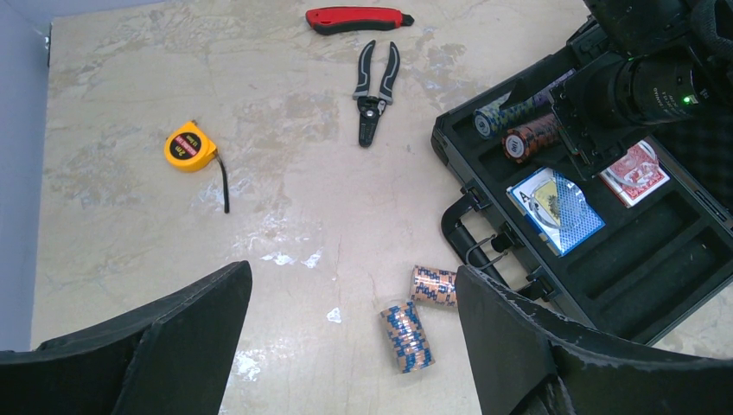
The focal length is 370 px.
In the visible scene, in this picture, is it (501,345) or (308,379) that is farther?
(308,379)

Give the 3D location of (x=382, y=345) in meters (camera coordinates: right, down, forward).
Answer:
(0.013, 0.154, 0.420)

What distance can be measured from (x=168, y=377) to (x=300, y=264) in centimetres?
36.4

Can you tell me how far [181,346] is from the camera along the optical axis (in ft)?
0.303

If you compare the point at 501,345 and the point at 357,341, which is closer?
the point at 501,345

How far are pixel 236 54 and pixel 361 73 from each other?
0.627 feet

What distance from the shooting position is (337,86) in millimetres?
532

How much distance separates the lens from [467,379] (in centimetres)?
41.0

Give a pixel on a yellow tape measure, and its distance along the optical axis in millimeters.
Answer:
(188,144), 475 millimeters

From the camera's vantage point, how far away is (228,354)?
0.406 ft

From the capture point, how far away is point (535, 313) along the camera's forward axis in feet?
0.305

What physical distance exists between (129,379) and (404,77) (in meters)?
0.527

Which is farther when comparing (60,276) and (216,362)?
(60,276)

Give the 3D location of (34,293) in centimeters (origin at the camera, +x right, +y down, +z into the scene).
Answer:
(-39.5, 9.9, 43.2)

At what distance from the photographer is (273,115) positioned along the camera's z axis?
516 millimetres

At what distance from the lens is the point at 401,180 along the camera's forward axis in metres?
0.486

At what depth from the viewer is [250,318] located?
1.400 feet

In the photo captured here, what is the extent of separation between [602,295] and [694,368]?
1.350 feet
